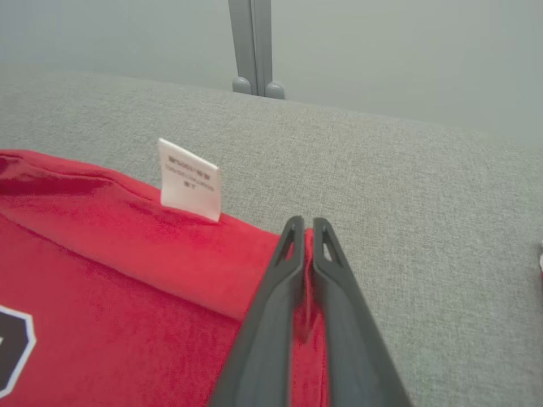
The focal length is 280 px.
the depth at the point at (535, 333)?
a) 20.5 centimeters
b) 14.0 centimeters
b) 14.0 centimeters
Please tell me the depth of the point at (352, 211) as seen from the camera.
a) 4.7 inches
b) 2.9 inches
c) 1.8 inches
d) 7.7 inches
d) 7.7 inches
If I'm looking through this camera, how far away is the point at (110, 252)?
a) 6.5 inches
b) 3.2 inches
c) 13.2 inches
a) 6.5 inches
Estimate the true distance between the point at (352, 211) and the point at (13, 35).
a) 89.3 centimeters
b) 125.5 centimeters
a) 89.3 centimeters
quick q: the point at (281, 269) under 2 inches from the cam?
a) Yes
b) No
b) No
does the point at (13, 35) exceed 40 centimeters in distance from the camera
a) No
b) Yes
b) Yes
